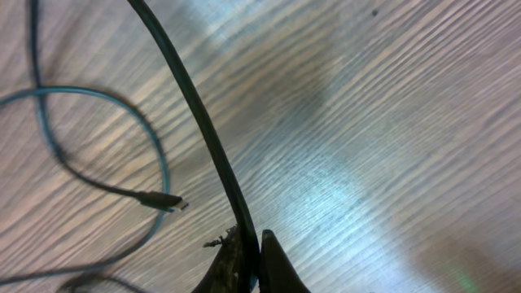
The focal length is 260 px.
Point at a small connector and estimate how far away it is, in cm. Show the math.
Location: (164, 202)
Edges: (135, 196), (185, 206)
Span in the image = √((185 − 135)² + (206 − 196)²) = 51 px
Actual span ≈ 3.8 cm
Distance = focal length × actual span ÷ span in the image = 260 × 3.8 ÷ 51 = 19.4 cm
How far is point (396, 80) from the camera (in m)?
0.172
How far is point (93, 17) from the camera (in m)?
0.152
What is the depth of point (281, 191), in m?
0.200
